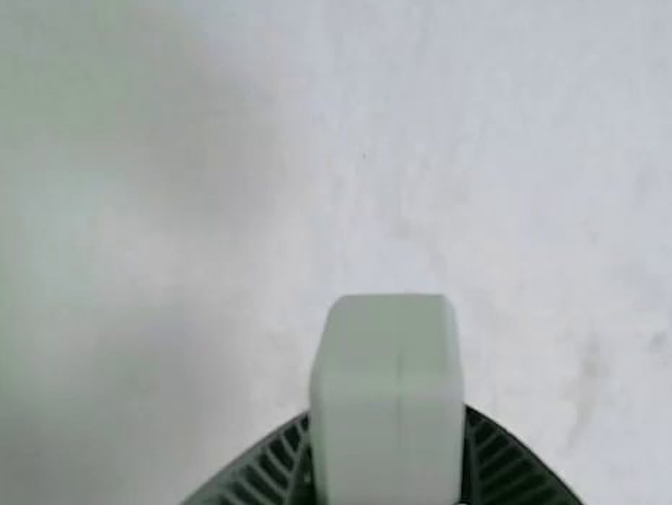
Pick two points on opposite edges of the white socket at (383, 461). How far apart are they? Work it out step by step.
True size: about 2.3 cm
Edge pixels: (312, 461), (462, 461)
Apparent size = 462 - 312 = 150 px
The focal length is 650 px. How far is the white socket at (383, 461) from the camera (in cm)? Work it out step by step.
Distance = focal length * true size / apparent size = 650 * 2.3 / 150 = 10.0 cm
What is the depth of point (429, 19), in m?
0.154
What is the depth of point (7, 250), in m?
0.183
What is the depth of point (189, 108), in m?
0.164
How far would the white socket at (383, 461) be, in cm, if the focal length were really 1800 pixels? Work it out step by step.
Distance = focal length * true size / apparent size = 1800 * 2.3 / 150 = 27.6 cm
